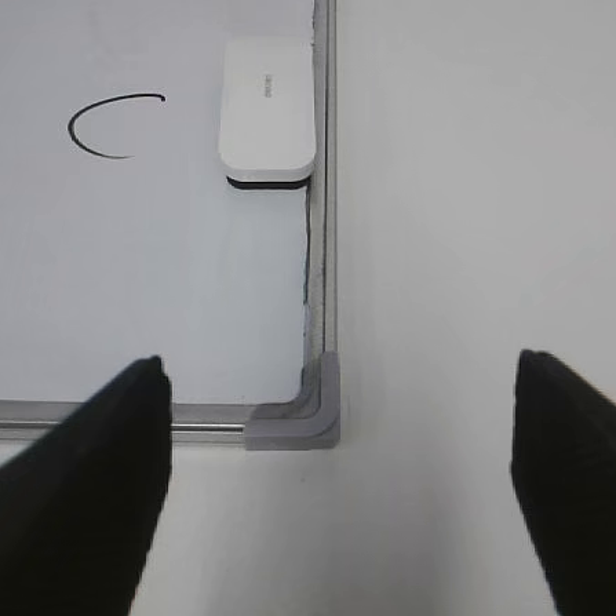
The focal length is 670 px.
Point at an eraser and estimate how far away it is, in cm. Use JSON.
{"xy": [268, 108], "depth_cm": 45.4}
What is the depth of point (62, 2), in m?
0.540
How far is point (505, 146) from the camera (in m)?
0.477
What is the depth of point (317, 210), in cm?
42.2
